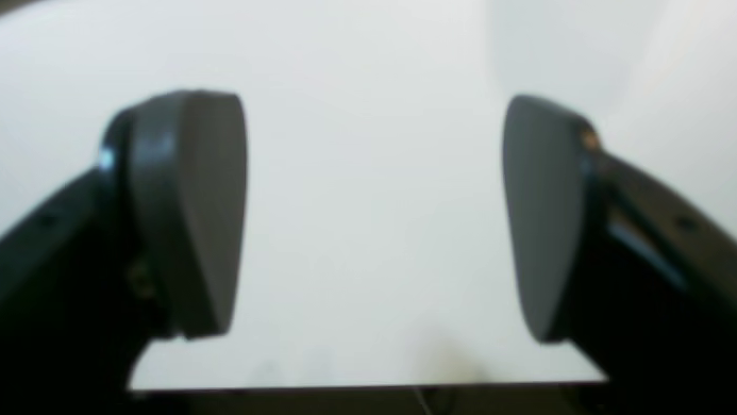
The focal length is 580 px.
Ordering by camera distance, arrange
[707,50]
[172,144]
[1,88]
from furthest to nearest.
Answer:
[707,50]
[1,88]
[172,144]

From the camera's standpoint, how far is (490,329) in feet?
0.73

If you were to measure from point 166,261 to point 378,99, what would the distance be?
0.14 metres

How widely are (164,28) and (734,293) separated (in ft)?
0.63

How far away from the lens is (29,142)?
192 millimetres

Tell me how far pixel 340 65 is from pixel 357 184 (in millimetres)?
44

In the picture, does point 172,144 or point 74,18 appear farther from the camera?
point 74,18

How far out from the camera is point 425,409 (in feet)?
3.43

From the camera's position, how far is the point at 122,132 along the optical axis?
80mm

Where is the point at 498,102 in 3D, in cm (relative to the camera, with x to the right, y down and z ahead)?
(5.0, -4.1, 22.5)

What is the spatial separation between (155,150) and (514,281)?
17.3cm

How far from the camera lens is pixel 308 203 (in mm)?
210

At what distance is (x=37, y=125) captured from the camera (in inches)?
7.58

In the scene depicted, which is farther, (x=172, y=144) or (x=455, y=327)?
(x=455, y=327)

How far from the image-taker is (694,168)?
24.2 centimetres

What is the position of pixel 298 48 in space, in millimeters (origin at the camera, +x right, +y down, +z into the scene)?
(-26, -58, 210)

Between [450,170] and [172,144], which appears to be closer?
[172,144]

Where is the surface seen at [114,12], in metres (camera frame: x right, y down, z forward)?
(-0.088, -0.067, 0.198)

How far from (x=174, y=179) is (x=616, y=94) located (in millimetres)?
207

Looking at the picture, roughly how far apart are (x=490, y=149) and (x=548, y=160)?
133 millimetres

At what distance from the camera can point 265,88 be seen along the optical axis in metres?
0.21

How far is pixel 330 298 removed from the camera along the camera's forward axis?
21.0cm

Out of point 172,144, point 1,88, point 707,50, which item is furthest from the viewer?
point 707,50
